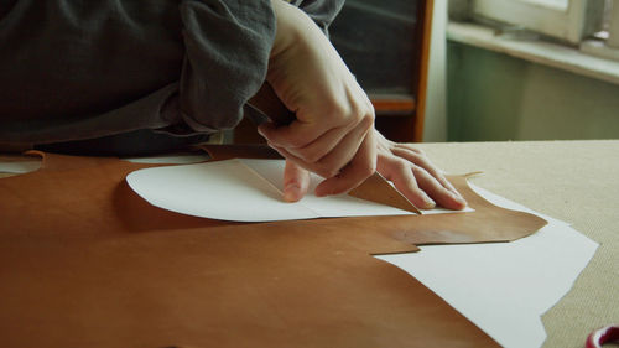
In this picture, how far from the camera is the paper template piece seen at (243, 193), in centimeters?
100.4 cm.

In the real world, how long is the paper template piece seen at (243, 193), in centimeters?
30.0 cm.

